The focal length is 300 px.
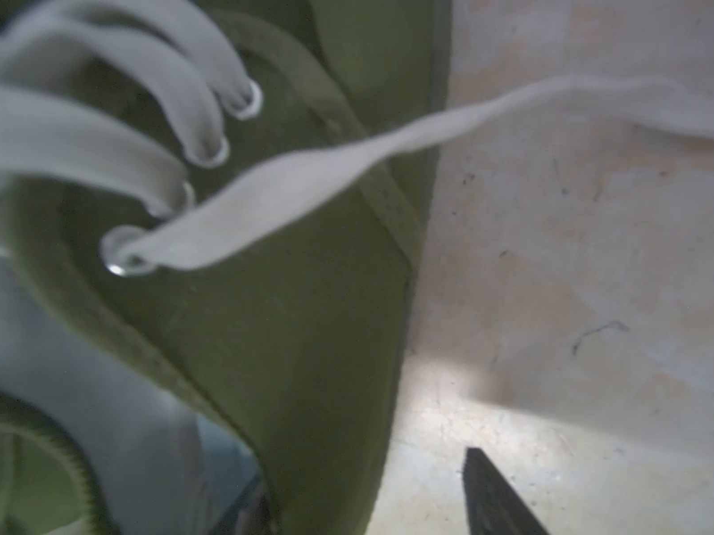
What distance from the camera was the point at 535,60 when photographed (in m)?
0.082

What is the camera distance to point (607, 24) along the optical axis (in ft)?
0.246

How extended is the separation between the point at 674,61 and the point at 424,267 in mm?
81

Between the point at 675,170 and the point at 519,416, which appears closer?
the point at 675,170

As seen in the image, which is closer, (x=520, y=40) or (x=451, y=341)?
(x=520, y=40)

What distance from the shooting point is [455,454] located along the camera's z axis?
0.372 feet

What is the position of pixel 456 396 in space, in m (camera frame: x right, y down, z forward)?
(0.038, 0.046, 0.109)

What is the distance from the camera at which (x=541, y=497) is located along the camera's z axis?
0.103 meters

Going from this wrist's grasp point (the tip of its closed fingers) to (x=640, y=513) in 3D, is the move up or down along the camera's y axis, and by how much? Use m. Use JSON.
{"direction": "down", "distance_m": 0.022}

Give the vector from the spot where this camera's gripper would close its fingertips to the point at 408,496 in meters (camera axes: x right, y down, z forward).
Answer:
(0.015, 0.038, 0.033)

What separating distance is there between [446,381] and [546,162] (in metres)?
0.076

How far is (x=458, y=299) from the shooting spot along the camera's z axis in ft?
0.336

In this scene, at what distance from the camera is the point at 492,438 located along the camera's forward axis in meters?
0.106

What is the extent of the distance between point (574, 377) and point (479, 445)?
0.138 feet

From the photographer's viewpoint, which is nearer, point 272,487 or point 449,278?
point 272,487

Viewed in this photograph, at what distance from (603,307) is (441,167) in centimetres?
6.4

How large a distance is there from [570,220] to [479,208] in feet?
0.085

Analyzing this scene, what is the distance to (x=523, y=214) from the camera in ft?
0.294

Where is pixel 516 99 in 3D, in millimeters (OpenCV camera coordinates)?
(47, -45, 86)

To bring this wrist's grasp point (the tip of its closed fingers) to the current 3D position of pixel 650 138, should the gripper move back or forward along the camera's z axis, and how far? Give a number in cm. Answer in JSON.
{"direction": "back", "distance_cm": 1.8}

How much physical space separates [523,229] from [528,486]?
89 millimetres

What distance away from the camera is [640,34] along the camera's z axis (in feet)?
0.239

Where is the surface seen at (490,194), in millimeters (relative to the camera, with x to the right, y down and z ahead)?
(43, -21, 93)

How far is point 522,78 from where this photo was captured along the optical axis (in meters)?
0.084

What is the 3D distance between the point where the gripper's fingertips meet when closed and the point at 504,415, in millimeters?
47
